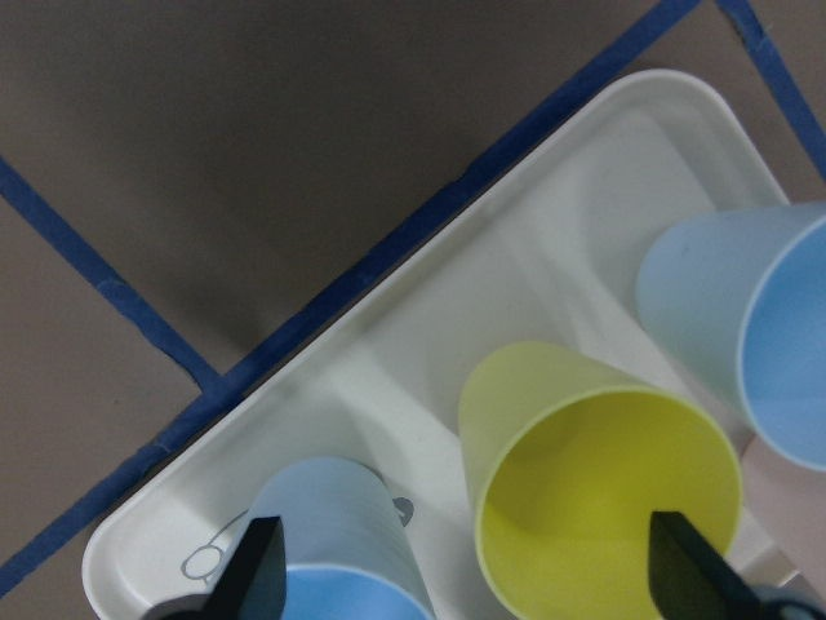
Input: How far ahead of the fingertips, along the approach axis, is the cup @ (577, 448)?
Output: 75 mm.
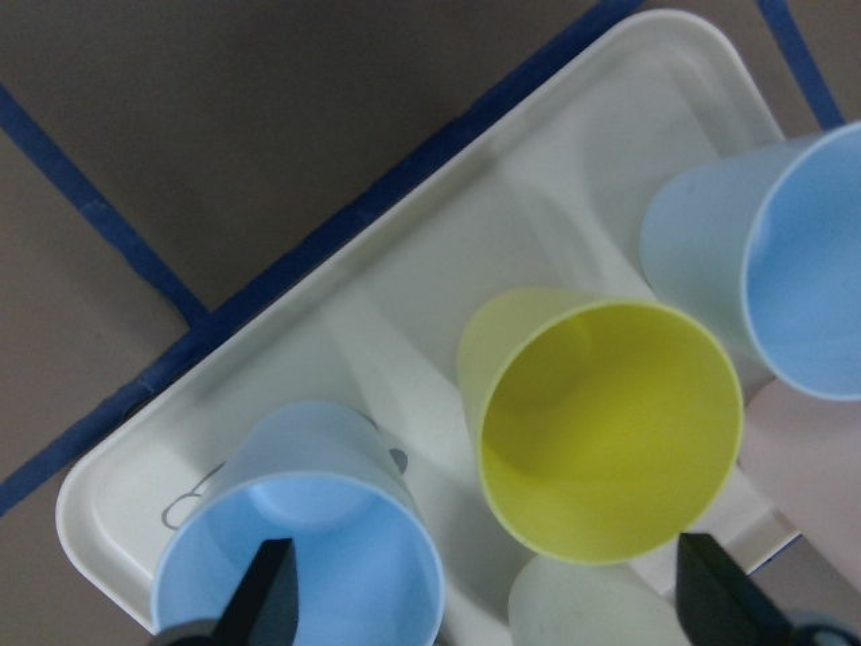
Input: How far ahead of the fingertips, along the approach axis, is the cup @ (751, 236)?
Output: 8 mm.
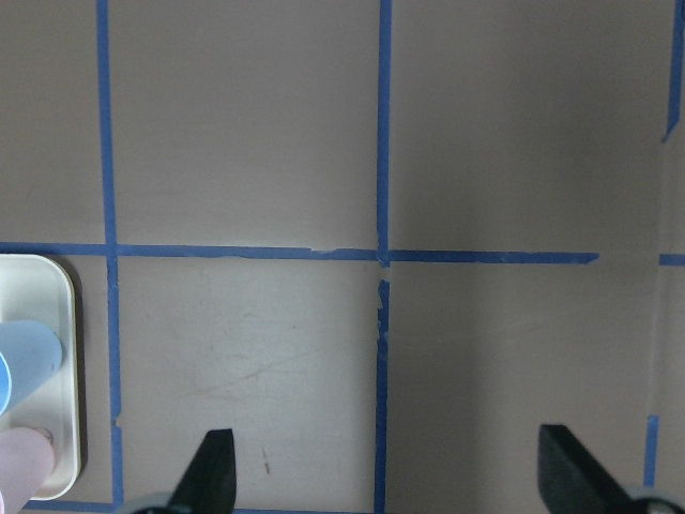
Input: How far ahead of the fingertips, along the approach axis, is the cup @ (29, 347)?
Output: 235 mm.
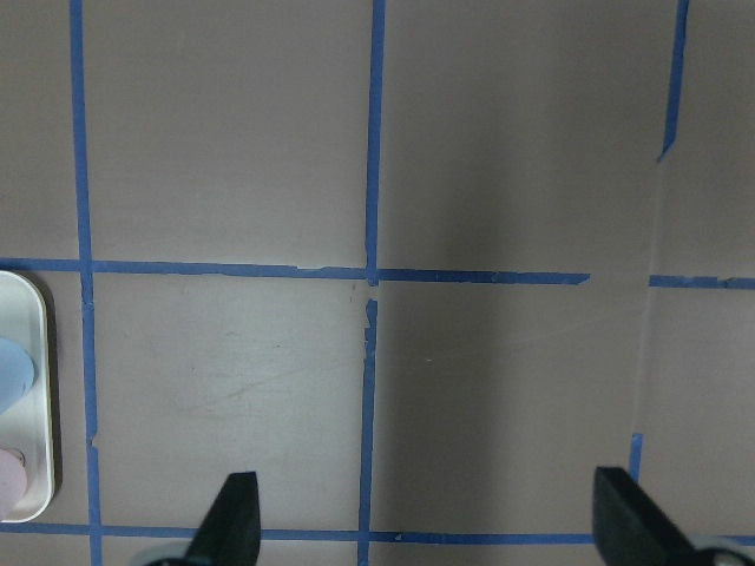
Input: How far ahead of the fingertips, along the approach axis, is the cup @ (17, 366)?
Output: 282 mm.
